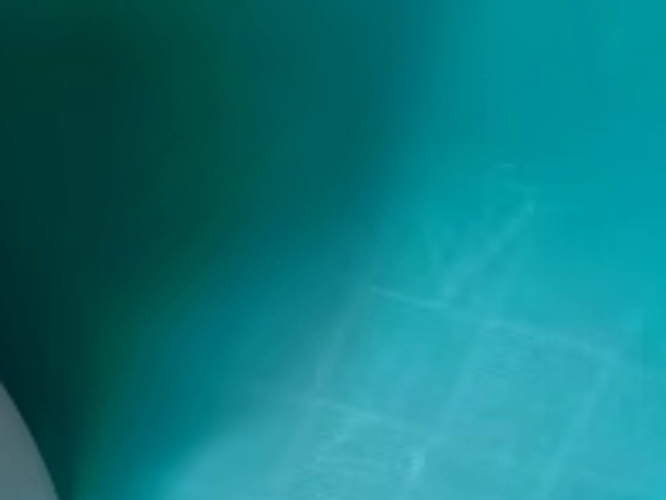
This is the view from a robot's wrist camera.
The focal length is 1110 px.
depth of pixel column 11, row 229	96mm
distance from camera to pixel column 572, row 484	113mm
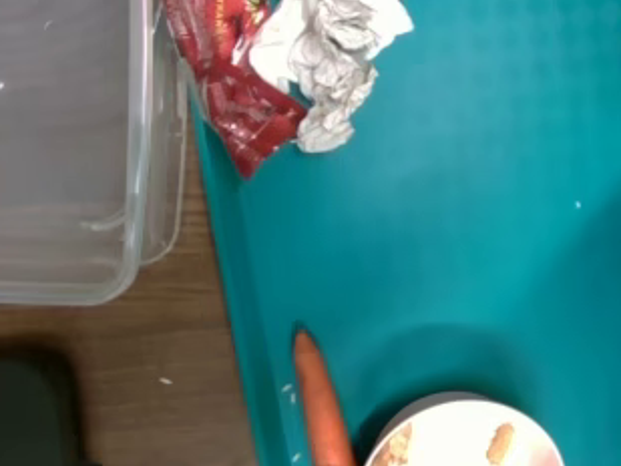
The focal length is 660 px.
depth of pixel column 57, row 101	375mm
distance from camera to pixel column 103, row 432	397mm
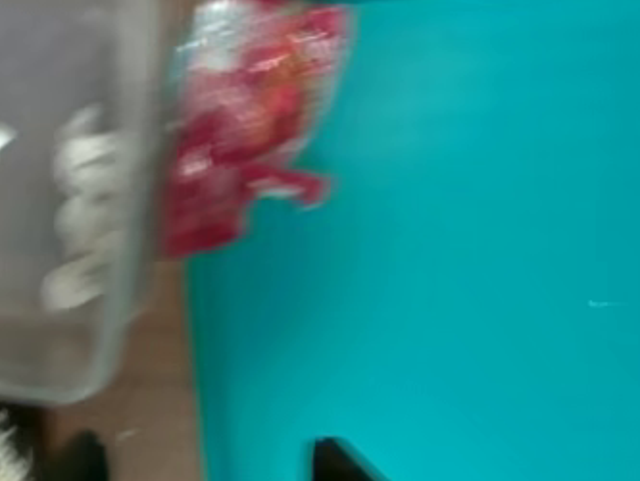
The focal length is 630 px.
depth of pixel column 581, row 441	363mm
distance from camera to pixel column 277, row 45	292mm
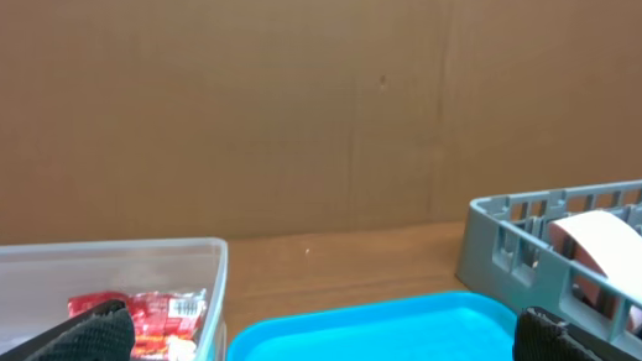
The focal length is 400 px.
depth of pixel column 35, row 263	381mm
distance from camera to pixel column 270, row 183	627mm
